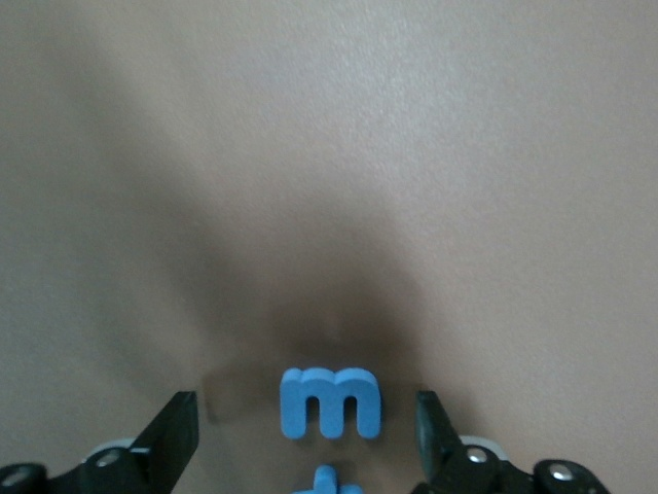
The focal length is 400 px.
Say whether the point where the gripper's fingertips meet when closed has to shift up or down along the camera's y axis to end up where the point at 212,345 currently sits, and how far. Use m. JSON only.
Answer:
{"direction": "up", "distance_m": 0.027}

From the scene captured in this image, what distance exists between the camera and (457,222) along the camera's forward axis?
0.139m

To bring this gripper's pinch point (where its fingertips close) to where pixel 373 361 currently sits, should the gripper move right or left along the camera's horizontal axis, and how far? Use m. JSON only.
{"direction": "right", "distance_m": 0.026}

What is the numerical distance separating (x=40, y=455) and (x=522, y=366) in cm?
19.0

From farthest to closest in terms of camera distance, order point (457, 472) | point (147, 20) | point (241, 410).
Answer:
point (241, 410)
point (147, 20)
point (457, 472)

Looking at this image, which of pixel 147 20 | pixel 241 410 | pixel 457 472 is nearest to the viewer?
pixel 457 472

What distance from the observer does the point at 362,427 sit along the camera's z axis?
0.481 ft

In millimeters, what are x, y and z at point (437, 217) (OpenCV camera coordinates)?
(37, -12, 139)

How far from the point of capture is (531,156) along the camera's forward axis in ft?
0.444

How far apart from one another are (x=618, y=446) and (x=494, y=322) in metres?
0.072

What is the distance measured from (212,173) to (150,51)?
0.044 m

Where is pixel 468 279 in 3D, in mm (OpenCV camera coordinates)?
(49, 10, 143)

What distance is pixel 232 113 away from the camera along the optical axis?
0.134 metres

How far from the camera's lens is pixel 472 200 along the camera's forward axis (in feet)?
0.452

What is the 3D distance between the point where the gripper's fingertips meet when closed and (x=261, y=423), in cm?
2.1

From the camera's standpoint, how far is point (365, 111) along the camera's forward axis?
0.133 meters

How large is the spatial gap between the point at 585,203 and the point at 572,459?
10.0 centimetres

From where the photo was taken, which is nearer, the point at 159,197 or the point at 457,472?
the point at 457,472

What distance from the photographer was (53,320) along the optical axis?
0.146m

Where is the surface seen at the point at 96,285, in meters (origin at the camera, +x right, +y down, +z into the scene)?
(-0.086, 0.012, 0.144)

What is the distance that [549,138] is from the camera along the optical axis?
13.4cm

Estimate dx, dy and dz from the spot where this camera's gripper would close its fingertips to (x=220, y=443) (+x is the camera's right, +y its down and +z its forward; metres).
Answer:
(-0.033, 0.012, -0.010)

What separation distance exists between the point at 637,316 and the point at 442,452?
0.092 metres

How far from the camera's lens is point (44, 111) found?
13.4 cm

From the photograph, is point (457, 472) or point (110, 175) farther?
point (110, 175)

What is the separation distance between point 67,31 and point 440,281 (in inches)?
5.95
